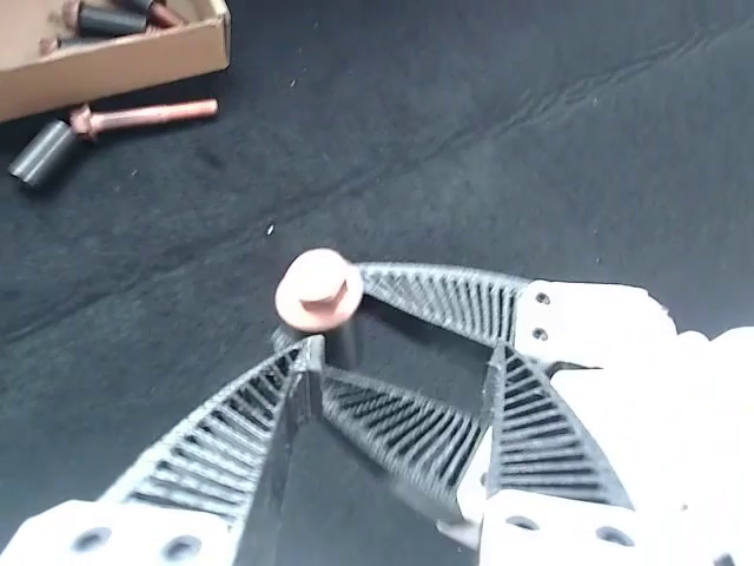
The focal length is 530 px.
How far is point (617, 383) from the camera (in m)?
0.128
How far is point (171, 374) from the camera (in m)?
0.259
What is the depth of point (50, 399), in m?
0.245
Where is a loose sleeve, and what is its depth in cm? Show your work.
Pixel: (44, 152)
Edges: (20, 180), (69, 126)
Apparent size = √((69 - 20)² + (180 - 126)²) = 73 px
Real size ≈ 3.8 cm
Distance from the camera = focal length · real size / apparent size = 530 · 3.8 / 73 = 27.6 cm
